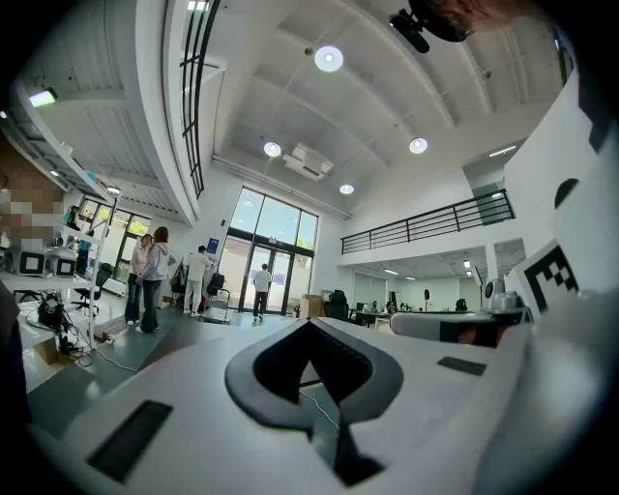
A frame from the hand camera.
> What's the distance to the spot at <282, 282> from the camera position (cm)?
Relative to the camera, the spot at <282, 282> sits at a depth of 551 cm.
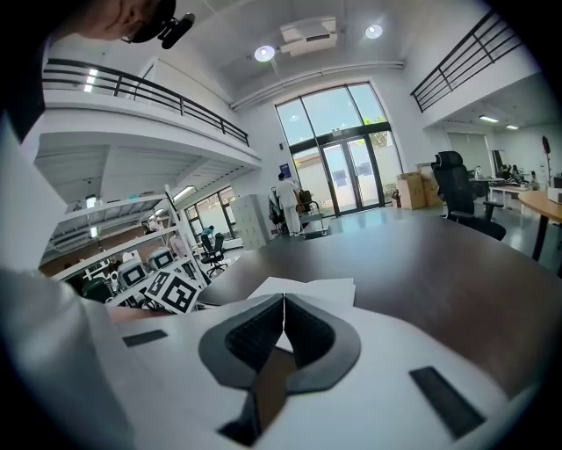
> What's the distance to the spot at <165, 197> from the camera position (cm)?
Relative to the camera, the spot at <165, 197> sits at a depth of 134 cm.
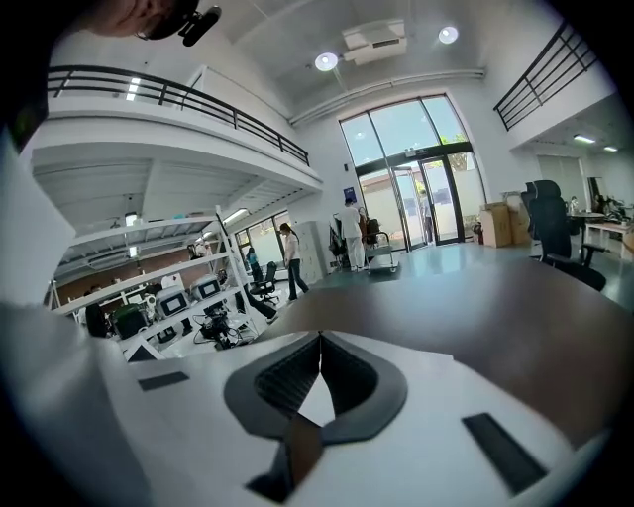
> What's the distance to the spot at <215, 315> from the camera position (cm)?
Relative to the camera, the spot at <215, 315> sits at a depth of 142 cm.
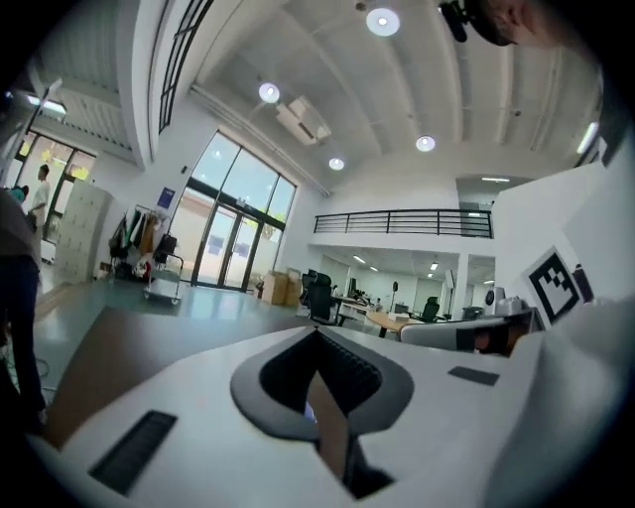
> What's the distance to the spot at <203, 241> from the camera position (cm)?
Relative to the camera, the spot at <203, 241> sits at a depth of 362 cm.
